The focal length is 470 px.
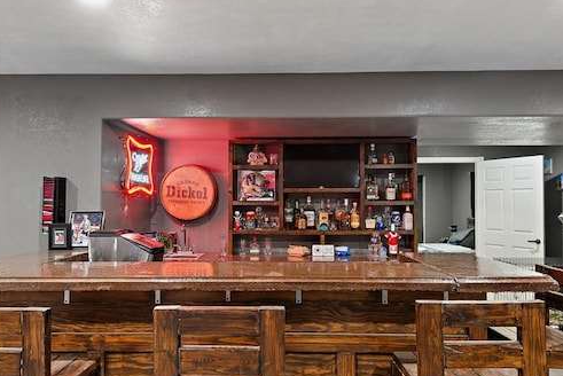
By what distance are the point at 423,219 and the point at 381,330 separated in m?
6.68

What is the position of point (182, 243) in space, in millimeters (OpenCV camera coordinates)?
(-1006, 568, 4733)

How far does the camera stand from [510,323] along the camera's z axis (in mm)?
1468

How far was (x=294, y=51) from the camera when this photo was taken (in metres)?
2.98

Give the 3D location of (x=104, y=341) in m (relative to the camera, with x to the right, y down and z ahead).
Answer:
(-0.79, 0.68, 2.06)

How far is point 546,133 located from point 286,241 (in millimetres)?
2536

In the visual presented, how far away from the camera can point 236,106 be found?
3474 millimetres

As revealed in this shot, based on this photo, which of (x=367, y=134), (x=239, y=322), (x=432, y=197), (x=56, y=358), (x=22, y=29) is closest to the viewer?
(x=239, y=322)

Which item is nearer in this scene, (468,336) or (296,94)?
(468,336)

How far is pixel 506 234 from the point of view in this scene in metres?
5.56

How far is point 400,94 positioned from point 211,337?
227 cm

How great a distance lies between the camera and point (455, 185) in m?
8.26

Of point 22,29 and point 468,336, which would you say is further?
point 22,29

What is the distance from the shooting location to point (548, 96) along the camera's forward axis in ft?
11.2

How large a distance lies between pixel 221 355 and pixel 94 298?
96cm

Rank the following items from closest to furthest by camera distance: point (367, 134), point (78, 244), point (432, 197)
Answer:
point (78, 244) < point (367, 134) < point (432, 197)

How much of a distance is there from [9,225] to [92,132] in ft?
3.05

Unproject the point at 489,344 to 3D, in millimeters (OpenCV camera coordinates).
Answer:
(649, 490, 1456)

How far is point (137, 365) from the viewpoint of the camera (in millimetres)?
2075

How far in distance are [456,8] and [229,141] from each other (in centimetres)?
257

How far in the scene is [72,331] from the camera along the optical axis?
2071 mm

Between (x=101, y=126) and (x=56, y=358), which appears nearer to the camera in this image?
(x=56, y=358)

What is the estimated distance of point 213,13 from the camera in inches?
94.8
